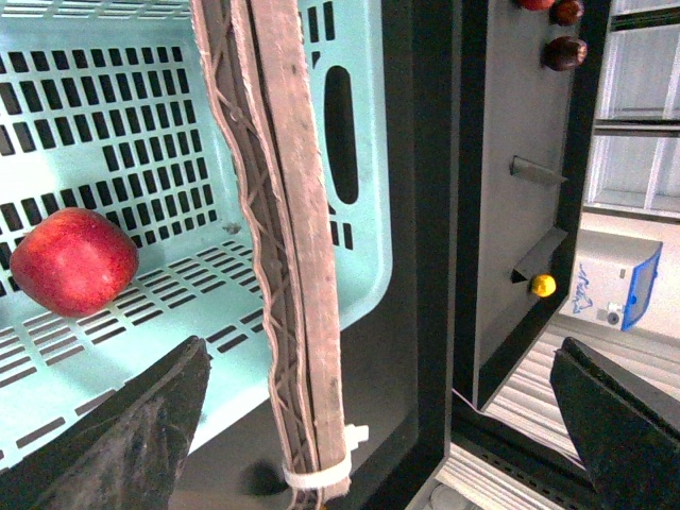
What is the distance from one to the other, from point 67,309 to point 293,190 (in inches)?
10.84

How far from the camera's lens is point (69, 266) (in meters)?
0.303

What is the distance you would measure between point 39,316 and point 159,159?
0.166 metres

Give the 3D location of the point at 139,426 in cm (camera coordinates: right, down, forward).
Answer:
(-3.5, 2.9, 7.3)

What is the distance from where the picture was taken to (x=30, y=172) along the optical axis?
321 mm

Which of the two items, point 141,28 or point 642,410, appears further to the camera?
point 141,28

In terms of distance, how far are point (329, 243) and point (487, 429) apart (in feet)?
3.134

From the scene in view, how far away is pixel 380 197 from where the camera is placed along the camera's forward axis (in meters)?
0.344

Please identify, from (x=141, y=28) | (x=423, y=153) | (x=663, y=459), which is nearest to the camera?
(x=663, y=459)

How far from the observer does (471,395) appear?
99.3 centimetres

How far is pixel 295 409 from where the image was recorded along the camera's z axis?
16.1 cm

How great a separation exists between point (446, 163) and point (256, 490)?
566 mm

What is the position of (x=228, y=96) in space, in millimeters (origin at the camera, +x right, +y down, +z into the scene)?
(-30, -45, 116)

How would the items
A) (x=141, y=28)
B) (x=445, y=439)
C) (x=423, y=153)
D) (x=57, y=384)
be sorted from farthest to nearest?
(x=445, y=439) > (x=423, y=153) > (x=141, y=28) > (x=57, y=384)

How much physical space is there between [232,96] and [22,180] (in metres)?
0.293

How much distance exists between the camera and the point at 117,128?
0.358 meters

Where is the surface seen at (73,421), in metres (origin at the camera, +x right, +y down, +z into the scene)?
(-0.156, 0.095, 0.246)

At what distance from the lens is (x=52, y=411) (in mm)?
252

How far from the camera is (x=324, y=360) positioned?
0.150 metres

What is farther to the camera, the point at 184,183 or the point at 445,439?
the point at 445,439

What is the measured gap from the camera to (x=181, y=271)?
1.311 feet

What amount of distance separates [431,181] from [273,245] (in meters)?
0.616

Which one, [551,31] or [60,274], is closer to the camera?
[60,274]
